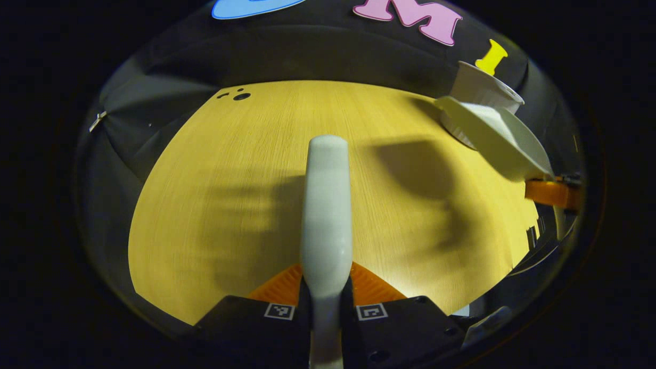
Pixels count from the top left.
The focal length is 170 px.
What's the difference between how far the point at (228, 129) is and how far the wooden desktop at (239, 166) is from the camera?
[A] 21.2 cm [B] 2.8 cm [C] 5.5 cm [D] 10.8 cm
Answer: [C] 5.5 cm
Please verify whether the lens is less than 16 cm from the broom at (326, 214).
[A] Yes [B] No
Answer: [A] Yes
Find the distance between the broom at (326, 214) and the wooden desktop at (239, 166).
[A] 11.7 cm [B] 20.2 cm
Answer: [B] 20.2 cm
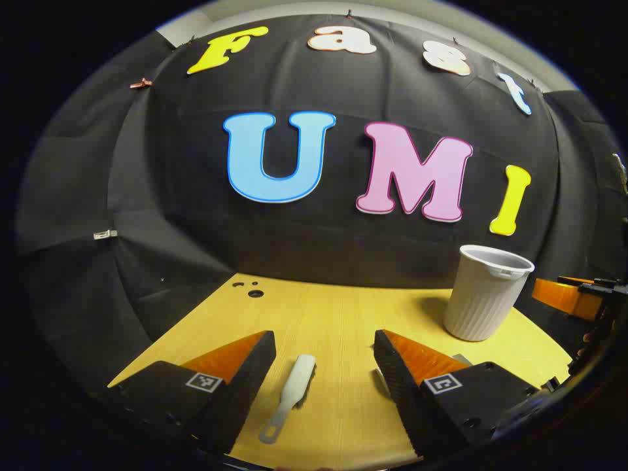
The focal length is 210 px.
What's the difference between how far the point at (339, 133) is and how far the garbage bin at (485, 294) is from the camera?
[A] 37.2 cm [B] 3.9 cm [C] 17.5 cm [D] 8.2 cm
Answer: [C] 17.5 cm
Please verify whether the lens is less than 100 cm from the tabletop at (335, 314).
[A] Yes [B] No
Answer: [A] Yes
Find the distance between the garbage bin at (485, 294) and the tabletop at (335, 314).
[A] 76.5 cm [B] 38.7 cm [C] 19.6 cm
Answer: [B] 38.7 cm
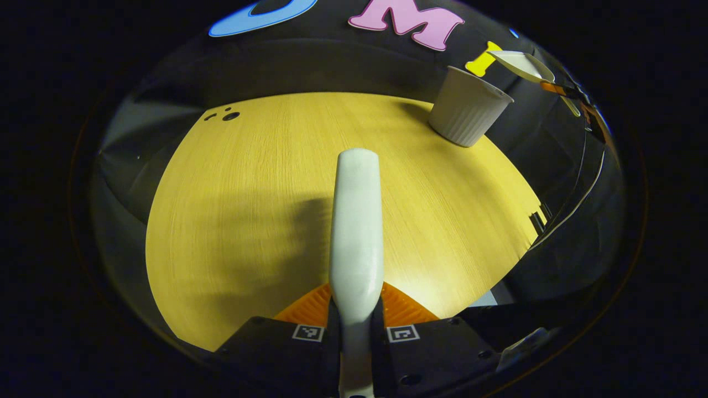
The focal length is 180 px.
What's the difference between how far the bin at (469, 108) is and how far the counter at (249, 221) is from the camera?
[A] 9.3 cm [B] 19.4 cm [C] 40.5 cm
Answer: [A] 9.3 cm
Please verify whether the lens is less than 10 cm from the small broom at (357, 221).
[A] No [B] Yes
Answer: [A] No
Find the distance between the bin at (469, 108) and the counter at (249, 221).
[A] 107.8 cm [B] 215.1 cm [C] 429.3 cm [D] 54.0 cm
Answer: [D] 54.0 cm
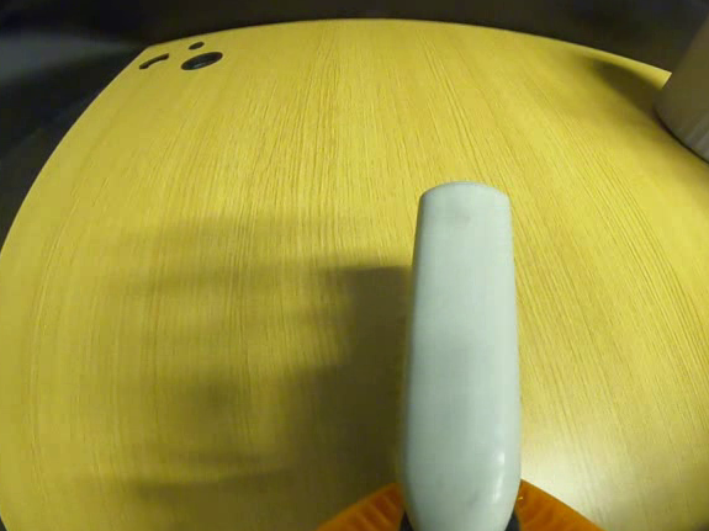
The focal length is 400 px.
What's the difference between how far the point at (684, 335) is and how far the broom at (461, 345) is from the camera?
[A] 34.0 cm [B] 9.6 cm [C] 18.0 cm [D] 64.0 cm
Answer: [B] 9.6 cm
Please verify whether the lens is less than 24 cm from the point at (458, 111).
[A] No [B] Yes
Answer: [A] No
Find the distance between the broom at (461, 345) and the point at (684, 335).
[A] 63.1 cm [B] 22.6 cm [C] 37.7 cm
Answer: [B] 22.6 cm
